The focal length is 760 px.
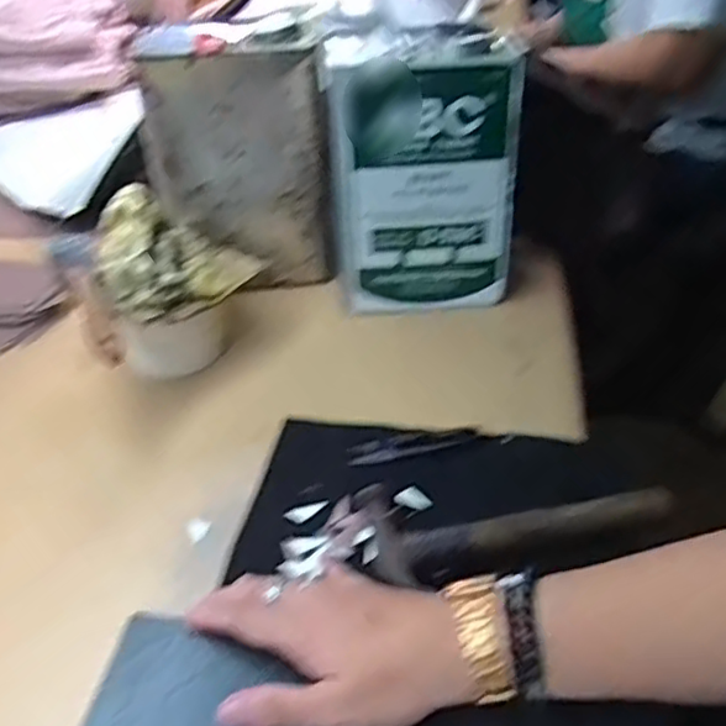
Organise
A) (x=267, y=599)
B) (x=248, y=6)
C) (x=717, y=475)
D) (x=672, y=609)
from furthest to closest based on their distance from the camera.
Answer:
(x=717, y=475)
(x=248, y=6)
(x=267, y=599)
(x=672, y=609)

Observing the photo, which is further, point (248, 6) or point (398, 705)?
point (248, 6)

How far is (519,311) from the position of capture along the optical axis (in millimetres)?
705

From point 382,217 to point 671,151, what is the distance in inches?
27.48

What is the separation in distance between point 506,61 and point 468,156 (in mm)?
79

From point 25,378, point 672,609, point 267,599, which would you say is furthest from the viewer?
point 25,378

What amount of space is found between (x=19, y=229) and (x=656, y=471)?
88.8cm

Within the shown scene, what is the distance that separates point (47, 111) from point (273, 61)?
0.556 meters

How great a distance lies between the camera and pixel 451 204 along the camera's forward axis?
25.55 inches

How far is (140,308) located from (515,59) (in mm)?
345

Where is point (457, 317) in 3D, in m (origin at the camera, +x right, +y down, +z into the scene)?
(0.089, -0.042, 0.711)

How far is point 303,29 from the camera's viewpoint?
0.672 metres

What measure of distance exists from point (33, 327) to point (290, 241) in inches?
9.82

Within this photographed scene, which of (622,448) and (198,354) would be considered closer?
(198,354)

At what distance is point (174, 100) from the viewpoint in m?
0.638

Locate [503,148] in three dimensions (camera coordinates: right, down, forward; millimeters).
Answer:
(116, -178, 630)

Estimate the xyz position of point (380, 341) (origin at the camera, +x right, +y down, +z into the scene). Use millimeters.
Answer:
(17, -20, 705)

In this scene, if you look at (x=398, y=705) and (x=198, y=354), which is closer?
(x=398, y=705)

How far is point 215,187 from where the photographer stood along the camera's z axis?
2.234 feet

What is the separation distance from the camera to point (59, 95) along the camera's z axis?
1036mm

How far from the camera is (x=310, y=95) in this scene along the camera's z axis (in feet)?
2.137

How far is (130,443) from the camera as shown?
600mm

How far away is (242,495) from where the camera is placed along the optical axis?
0.540 m
